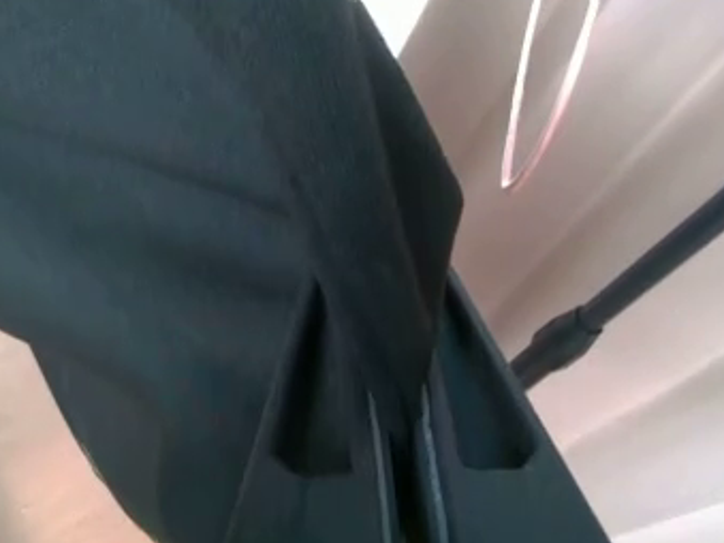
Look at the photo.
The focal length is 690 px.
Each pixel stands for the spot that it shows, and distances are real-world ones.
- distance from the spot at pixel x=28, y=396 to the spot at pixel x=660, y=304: 39 inches
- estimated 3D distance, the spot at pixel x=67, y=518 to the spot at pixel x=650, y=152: 39 inches
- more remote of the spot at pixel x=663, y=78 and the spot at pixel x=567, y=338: the spot at pixel x=663, y=78
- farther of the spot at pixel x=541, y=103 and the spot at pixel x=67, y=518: the spot at pixel x=67, y=518
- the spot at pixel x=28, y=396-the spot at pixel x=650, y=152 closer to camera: the spot at pixel x=650, y=152
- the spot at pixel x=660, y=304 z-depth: 29 inches
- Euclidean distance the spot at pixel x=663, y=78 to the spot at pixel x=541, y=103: 5 inches
